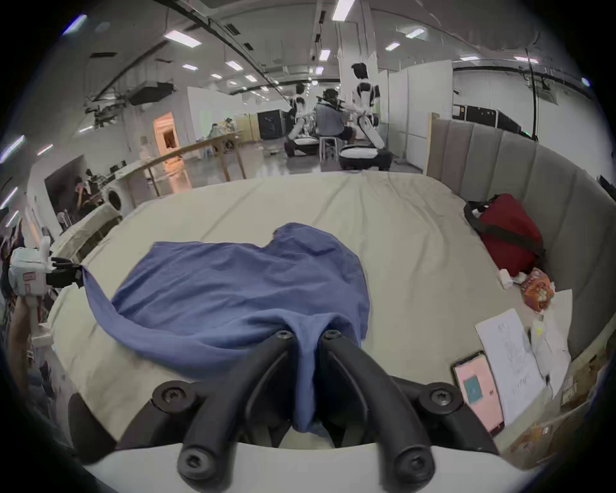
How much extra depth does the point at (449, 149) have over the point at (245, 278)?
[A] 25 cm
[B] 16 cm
[A]

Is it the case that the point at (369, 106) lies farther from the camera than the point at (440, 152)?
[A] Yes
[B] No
[A]

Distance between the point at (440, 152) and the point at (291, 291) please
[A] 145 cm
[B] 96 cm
[B]

